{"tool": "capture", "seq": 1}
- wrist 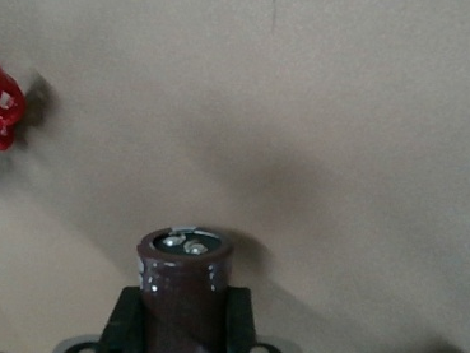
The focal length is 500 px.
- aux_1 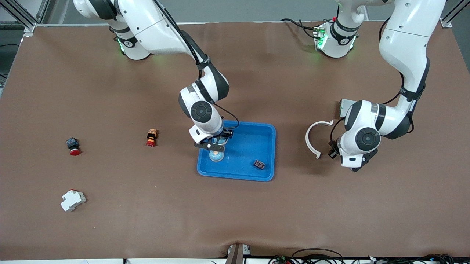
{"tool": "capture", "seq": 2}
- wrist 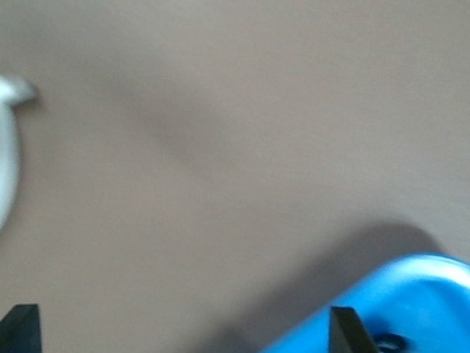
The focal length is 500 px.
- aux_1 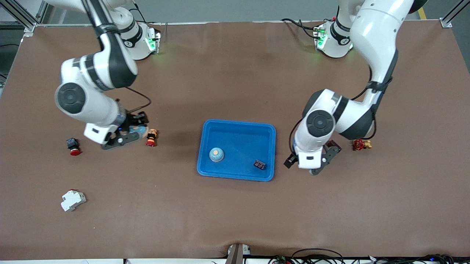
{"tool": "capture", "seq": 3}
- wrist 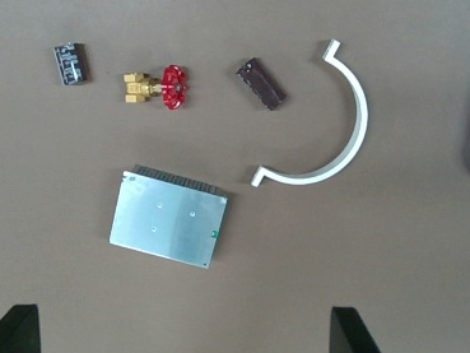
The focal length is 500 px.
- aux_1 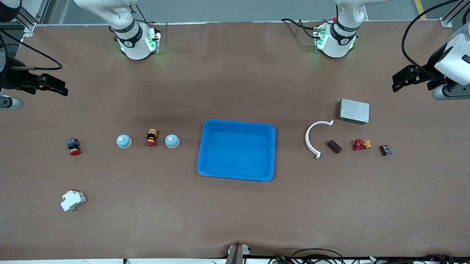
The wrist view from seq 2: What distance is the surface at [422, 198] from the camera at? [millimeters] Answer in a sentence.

The distance from the camera to the surface at [422, 198] is 277mm.

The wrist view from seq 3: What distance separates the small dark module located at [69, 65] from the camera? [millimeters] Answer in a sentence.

The small dark module located at [69, 65] has a depth from the camera of 575mm.

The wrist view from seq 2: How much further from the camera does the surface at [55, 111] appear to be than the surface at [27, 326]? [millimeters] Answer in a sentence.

With the surface at [27, 326] set to zero depth, the surface at [55, 111] sits at 131mm.

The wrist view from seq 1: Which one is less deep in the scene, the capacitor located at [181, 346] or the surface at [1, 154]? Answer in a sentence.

Between the capacitor located at [181, 346] and the surface at [1, 154], the one more in the foreground is the capacitor located at [181, 346].

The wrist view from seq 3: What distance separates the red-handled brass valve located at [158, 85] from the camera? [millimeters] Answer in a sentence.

The red-handled brass valve located at [158, 85] sits 581mm from the camera.

